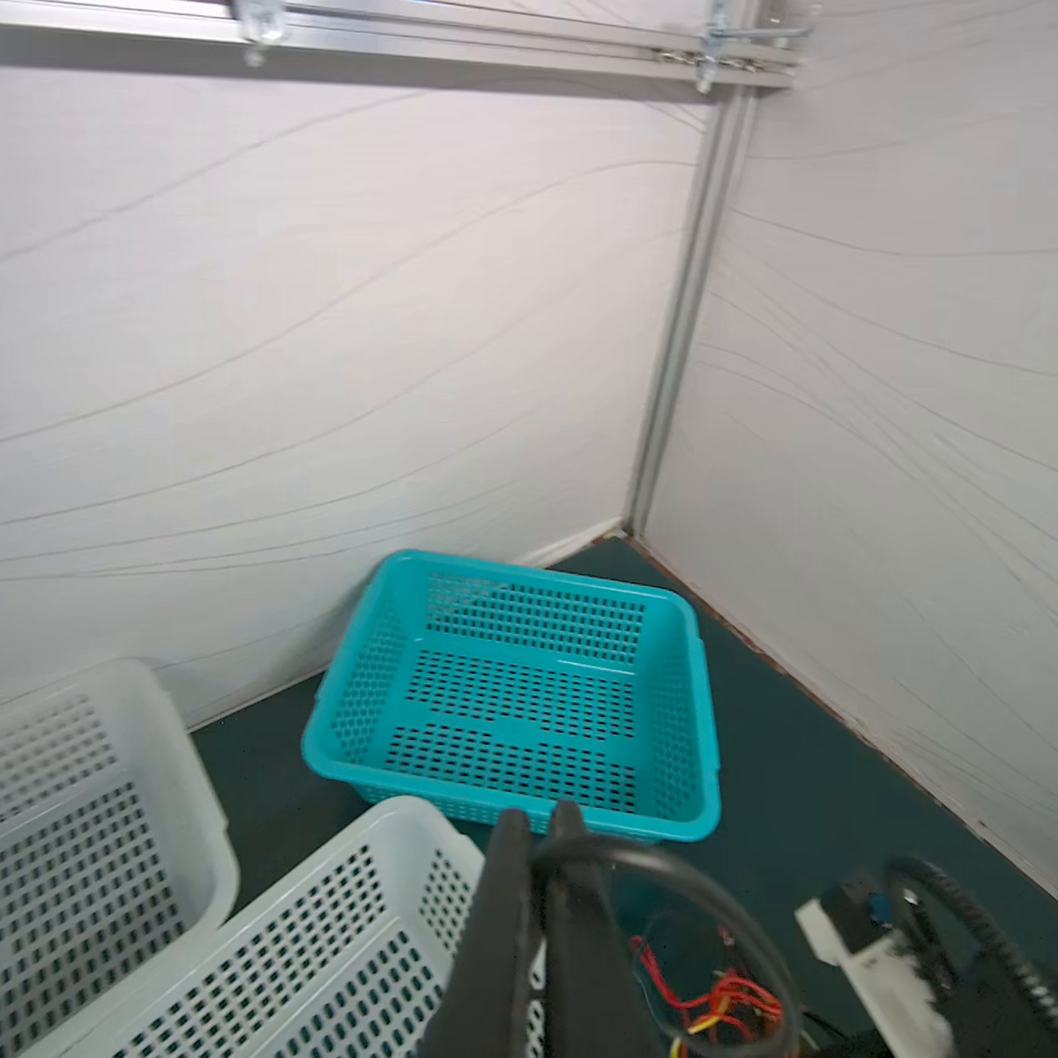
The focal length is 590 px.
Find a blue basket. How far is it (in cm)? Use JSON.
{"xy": [513, 689], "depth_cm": 68.0}
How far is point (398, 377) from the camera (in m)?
0.56
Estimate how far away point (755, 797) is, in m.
0.61
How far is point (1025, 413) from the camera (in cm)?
51.8
